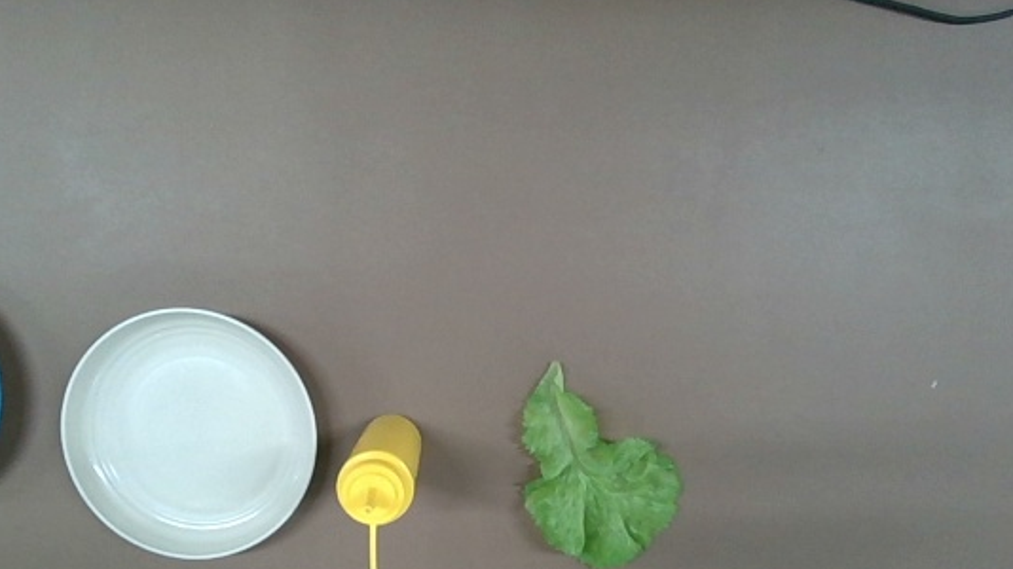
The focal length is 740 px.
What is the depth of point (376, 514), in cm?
44.3
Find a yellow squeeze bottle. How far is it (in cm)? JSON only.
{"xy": [378, 478], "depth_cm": 44.0}
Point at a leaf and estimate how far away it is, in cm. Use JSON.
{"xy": [600, 499], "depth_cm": 58.4}
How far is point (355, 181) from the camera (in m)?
0.559
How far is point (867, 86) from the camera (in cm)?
54.6
